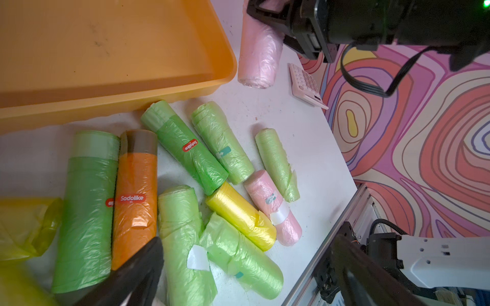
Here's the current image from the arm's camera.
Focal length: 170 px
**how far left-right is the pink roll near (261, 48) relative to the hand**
1.8 centimetres right

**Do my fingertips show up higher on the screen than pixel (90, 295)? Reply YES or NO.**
YES

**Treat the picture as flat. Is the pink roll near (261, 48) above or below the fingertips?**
above

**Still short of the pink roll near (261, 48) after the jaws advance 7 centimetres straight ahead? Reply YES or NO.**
YES

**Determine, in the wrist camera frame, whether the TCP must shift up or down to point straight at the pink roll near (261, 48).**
up

